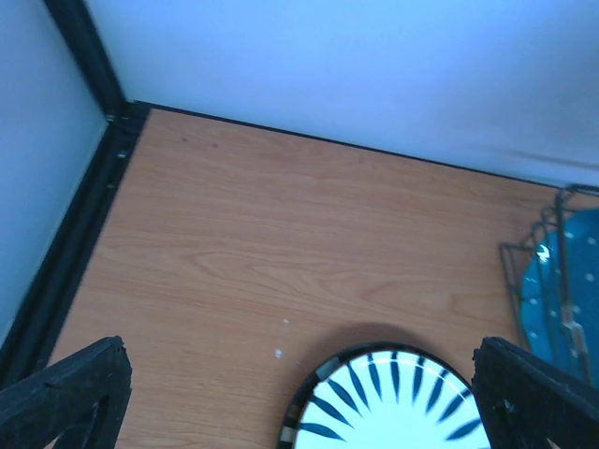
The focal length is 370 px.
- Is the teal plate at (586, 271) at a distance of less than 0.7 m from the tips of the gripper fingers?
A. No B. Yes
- B.
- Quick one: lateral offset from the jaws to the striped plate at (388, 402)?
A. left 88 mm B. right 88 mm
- B.
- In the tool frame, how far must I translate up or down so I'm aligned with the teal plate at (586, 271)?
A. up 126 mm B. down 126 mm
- B.
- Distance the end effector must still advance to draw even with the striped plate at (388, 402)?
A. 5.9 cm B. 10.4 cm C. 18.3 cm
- C.
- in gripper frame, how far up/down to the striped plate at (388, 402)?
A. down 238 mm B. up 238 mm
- A.
